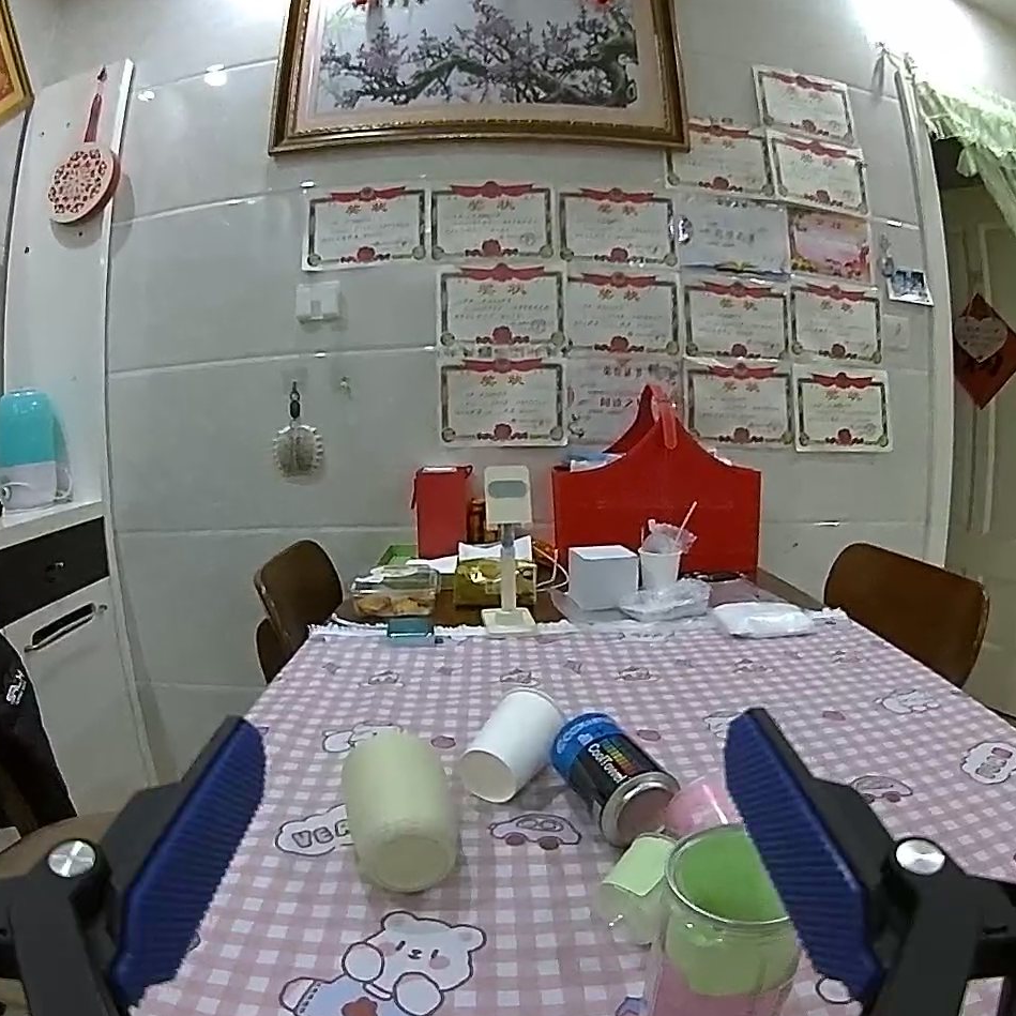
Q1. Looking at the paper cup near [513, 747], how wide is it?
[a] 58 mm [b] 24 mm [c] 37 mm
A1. a

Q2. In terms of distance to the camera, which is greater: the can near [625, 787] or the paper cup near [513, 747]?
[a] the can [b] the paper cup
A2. b

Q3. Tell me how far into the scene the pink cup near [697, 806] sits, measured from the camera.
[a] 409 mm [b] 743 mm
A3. a

